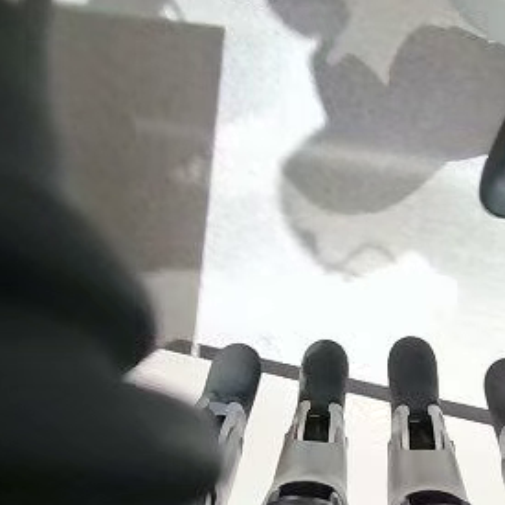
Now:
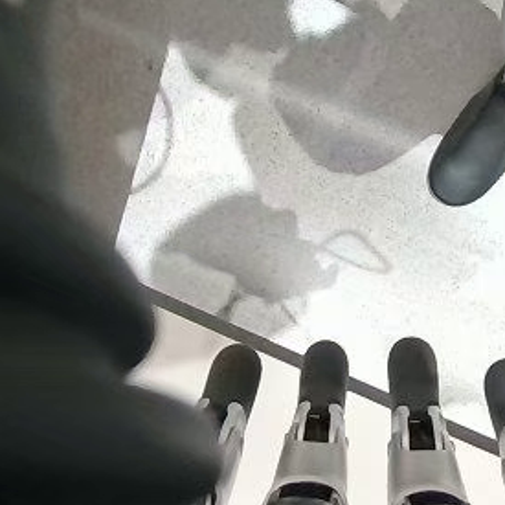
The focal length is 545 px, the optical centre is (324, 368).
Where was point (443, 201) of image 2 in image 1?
[498, 215]
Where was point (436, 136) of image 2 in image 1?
[480, 157]
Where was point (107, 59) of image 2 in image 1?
[163, 156]
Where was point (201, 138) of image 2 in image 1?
[257, 206]
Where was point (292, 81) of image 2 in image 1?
[332, 137]
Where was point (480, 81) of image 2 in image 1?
out of view
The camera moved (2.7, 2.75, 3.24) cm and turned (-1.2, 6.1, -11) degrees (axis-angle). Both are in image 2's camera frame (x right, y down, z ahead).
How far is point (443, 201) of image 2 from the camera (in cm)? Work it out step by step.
Match in image 1: (498, 215)
Lens distortion: small
Corrected for the turn = (498, 215) rotated by (1.2, -6.1, 11) degrees = (463, 237)
Disparity in y = 237 − 201 = 36 px
Pixels from centre = 237 − 368 = -131 px
Depth = (focal length × move down − pixels from centre × move ahead) / disparity = (545 × 2.75 − (-131) × 3.24) / 36 = (1498.75 − (-424.44)) / 36 = 1923.19 / 36 = 53.4 cm
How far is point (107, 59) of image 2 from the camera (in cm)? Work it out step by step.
Match in image 1: (163, 156)
Lens distortion: small
Corrected for the turn = (163, 156) rotated by (1.2, -6.1, 11) degrees = (143, 101)
Disparity in y = 101 − 59 = 42 px
Pixels from centre = 101 − 368 = -267 px
Depth = (focal length × move down − pixels from centre × move ahead) / disparity = (545 × 2.75 − (-267) × 3.24) / 42 = (1498.75 − (-865.08)) / 42 = 2363.83 / 42 = 56.3 cm
